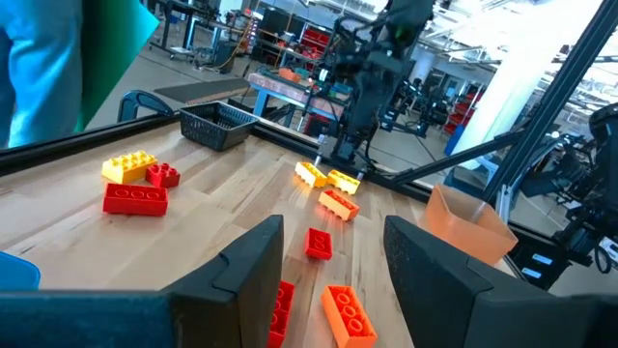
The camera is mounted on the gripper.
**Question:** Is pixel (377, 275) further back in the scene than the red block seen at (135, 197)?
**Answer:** yep

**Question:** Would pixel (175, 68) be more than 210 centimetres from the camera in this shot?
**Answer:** yep

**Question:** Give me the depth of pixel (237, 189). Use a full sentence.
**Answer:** Seen from the camera, pixel (237, 189) lies at a depth of 50.0 centimetres.

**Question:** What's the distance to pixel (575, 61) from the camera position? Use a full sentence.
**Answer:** In camera coordinates, pixel (575, 61) has a depth of 62.1 centimetres.

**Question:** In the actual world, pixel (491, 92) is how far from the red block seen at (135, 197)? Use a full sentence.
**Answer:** The actual distance between pixel (491, 92) and the red block seen at (135, 197) is close to 441.1 centimetres.

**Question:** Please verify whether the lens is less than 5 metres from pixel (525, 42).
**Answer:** yep

